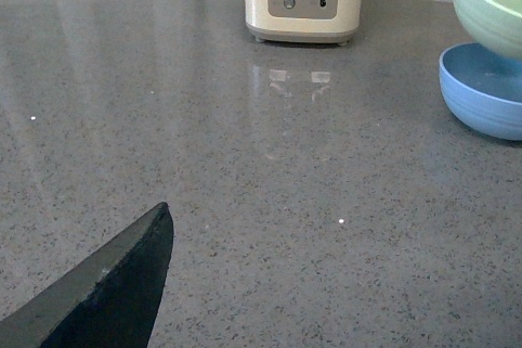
Say whether the arm needs to shift left or right to align with the blue bowl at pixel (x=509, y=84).
1) left 2) right
-> 2)
How far is the blue bowl beyond where the jaws currently end, along the gripper axis?
1) 0.168 m 2) 0.078 m 3) 0.359 m
-> 3)
